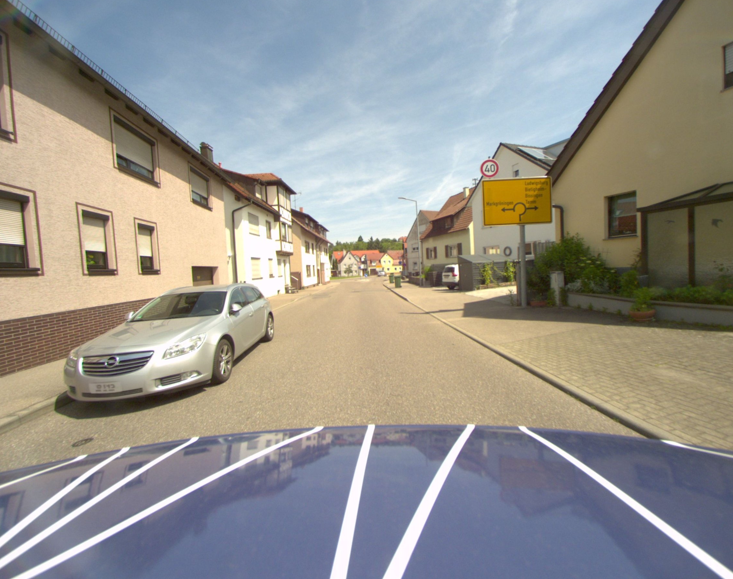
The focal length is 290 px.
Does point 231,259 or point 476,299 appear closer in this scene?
point 476,299

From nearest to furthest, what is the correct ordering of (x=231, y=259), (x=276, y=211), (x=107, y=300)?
(x=107, y=300) → (x=231, y=259) → (x=276, y=211)

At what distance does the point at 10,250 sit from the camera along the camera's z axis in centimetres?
529

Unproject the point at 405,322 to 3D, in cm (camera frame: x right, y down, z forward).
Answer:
(128, 108, 974)

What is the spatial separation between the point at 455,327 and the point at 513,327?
57.4 inches

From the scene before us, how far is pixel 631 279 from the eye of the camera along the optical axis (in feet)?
22.8

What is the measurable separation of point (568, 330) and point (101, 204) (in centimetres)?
1147

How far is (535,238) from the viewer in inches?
741

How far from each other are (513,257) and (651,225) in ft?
47.1

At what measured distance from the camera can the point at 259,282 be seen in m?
19.5

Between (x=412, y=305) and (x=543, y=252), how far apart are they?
8533mm

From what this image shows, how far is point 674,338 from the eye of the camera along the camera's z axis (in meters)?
5.47

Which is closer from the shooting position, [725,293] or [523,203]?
[725,293]

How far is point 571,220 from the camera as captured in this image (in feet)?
31.4

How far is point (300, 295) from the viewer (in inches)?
935

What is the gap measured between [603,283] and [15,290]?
44.3 feet

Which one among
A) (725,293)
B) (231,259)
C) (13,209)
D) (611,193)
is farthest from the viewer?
(231,259)

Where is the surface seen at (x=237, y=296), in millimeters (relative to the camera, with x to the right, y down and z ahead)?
(-2646, 141, 6075)

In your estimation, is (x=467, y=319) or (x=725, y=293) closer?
(x=725, y=293)

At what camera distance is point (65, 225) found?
6180 millimetres

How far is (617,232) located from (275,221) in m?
20.9

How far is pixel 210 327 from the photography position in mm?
4685

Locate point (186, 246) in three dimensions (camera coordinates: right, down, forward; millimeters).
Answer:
(-6664, -1598, 10968)
